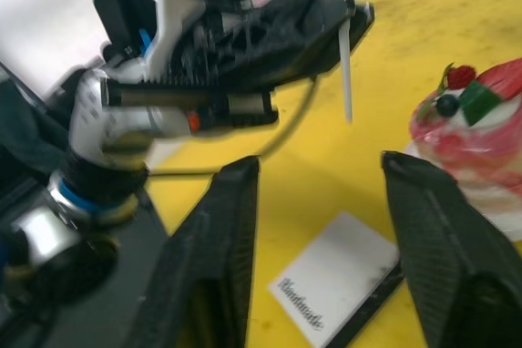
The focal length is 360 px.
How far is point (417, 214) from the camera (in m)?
0.07
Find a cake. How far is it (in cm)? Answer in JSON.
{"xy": [488, 127], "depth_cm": 19.1}
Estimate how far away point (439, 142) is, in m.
0.21
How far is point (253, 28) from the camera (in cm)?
13.5
